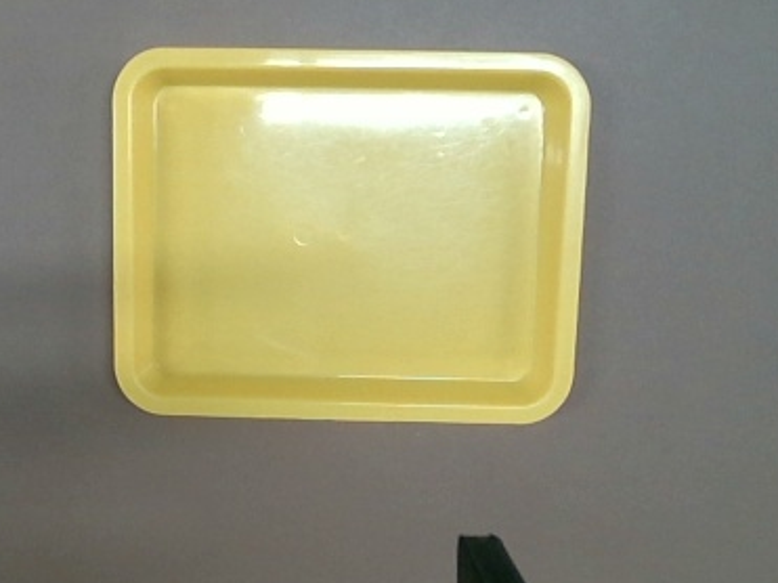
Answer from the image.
The physical width of the yellow tray comes out to 13.0 inches.
The yellow tray is at a depth of 23.6 inches.
